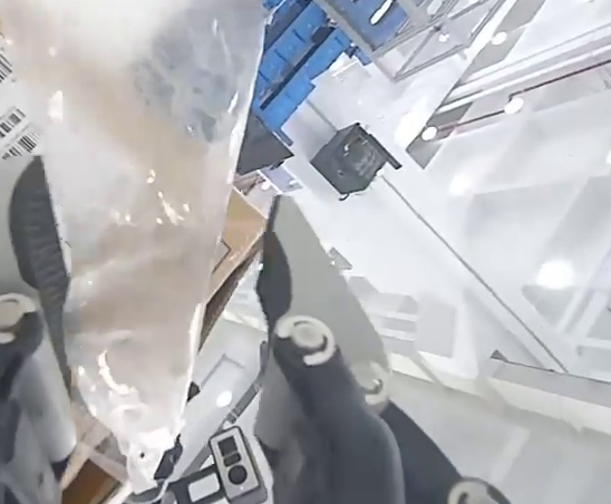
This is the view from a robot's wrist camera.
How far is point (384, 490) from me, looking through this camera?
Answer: Looking through the camera, point (384, 490) is about 7.3 centimetres away.
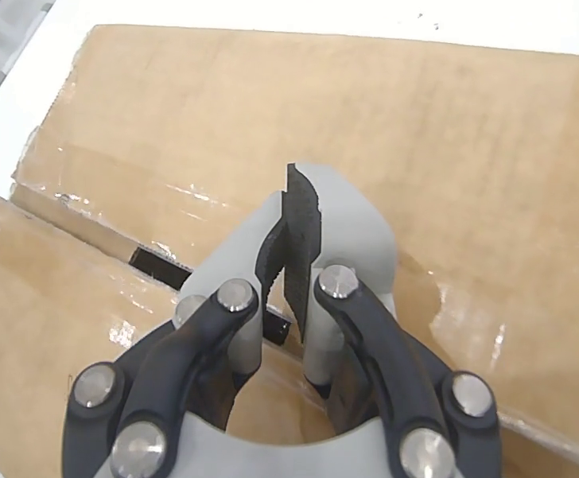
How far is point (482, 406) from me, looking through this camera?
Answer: Looking through the camera, point (482, 406) is about 7.0 centimetres away.
